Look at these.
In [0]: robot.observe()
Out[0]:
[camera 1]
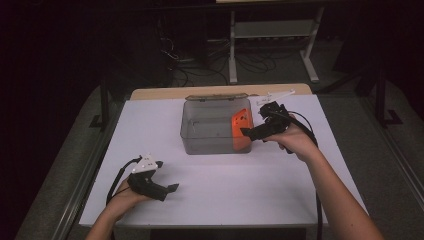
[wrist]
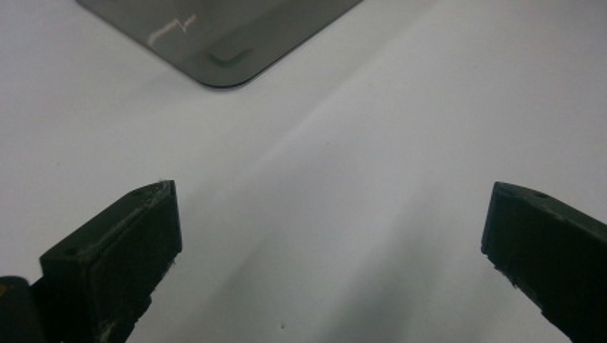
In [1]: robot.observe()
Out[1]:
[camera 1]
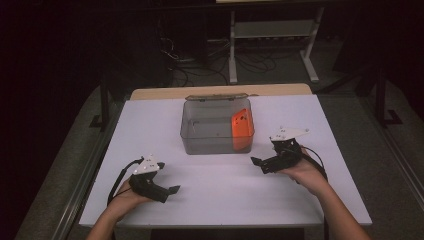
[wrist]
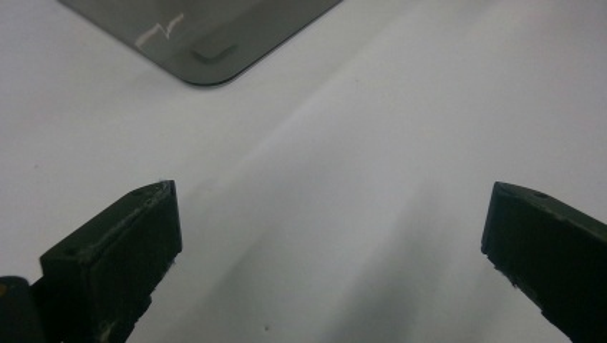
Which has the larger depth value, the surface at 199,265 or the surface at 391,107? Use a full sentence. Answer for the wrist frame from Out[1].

Between the surface at 199,265 and the surface at 391,107, the more distant from the lens is the surface at 391,107.

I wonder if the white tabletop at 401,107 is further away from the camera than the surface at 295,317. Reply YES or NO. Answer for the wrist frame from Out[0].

YES

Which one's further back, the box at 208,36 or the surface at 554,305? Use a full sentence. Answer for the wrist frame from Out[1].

From the camera's viewpoint, the farther of the box at 208,36 and the surface at 554,305 is the box at 208,36.

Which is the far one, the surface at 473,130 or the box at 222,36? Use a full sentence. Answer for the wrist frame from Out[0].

Given the surface at 473,130 and the box at 222,36, the farther one from the lens is the box at 222,36.

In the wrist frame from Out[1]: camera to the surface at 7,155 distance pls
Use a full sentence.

The distance between the camera and the surface at 7,155 comes out to 14.3 centimeters.

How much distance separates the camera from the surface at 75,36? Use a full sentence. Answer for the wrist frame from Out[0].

The distance from the camera to the surface at 75,36 is 19.6 centimeters.

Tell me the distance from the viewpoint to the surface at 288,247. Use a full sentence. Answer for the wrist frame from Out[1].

The surface at 288,247 is at a depth of 12.6 centimeters.

